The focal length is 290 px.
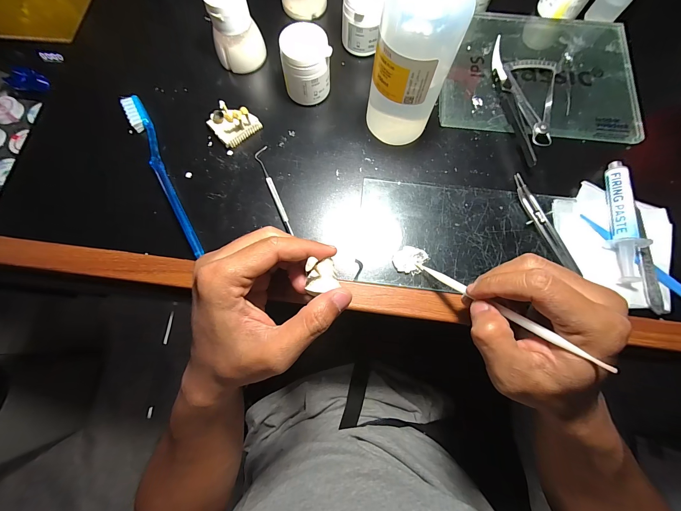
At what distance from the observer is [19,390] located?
0.732 meters

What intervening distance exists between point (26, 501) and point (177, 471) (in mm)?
1169

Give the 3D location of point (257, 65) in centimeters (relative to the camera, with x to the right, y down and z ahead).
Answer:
(-9.0, -20.6, 31.1)

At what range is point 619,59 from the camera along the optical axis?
310mm

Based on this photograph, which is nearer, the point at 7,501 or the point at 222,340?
the point at 222,340

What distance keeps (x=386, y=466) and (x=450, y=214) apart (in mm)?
269

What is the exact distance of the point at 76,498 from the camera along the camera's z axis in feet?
3.049

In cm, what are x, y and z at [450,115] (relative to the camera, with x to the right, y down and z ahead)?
(11.2, -14.3, 29.3)

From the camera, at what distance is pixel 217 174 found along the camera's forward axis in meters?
0.278

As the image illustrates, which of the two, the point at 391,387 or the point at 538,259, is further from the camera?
the point at 391,387

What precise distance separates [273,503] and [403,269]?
291 millimetres

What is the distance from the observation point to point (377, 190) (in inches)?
10.82

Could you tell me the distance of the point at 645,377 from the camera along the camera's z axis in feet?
2.955

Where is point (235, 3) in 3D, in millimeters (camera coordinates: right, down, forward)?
(-95, -228, 260)

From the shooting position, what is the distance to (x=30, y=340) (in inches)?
40.61

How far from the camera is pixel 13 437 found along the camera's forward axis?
28.56 inches

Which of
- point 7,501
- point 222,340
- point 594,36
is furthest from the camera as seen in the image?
point 7,501

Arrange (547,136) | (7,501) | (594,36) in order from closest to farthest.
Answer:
(547,136) < (594,36) < (7,501)

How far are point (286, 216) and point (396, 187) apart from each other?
107mm

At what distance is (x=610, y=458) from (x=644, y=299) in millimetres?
130

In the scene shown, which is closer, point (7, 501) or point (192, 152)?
point (192, 152)

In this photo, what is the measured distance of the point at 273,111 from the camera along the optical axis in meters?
0.298

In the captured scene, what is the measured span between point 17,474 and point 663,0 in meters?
1.866
